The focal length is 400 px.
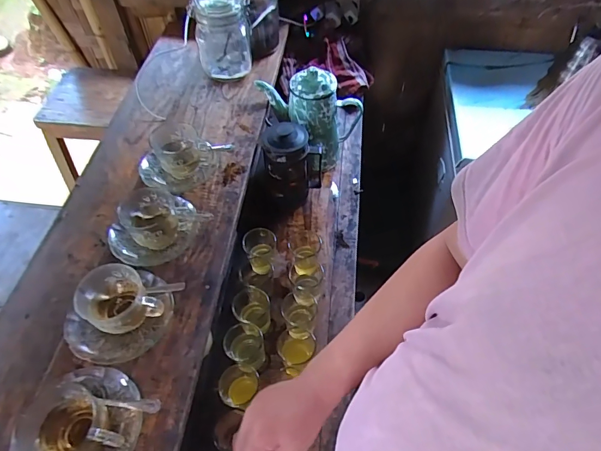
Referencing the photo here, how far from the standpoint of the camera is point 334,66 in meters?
1.070

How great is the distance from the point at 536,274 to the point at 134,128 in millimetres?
986

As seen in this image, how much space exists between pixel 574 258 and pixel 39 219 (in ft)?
3.592

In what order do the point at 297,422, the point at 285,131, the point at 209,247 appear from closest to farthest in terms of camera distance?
1. the point at 297,422
2. the point at 209,247
3. the point at 285,131

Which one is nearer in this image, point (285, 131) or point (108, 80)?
point (285, 131)

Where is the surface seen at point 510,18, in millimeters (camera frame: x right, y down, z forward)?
(599, -590, 1163)

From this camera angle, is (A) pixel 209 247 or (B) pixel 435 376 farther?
(A) pixel 209 247

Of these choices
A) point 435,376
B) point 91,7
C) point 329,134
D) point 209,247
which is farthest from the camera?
point 91,7

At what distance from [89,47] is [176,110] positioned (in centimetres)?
79.8

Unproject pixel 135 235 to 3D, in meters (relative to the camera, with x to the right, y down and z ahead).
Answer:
(-0.238, 0.014, 0.586)

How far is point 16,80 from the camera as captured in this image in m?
2.335

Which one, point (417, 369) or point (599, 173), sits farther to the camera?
point (417, 369)

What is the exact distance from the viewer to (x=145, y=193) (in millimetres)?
618

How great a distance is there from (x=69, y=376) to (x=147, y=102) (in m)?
0.746

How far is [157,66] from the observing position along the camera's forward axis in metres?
1.120

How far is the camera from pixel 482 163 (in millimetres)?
424

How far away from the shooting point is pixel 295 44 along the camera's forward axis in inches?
41.83

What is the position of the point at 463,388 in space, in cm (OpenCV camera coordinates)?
(10.9, 10.9, 26.3)

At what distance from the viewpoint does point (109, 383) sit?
1.661 ft

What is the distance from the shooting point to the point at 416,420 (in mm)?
296

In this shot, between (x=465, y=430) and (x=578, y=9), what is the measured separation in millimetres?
1333

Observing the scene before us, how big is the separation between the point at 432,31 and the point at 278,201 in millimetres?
760

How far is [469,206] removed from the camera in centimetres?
42.5
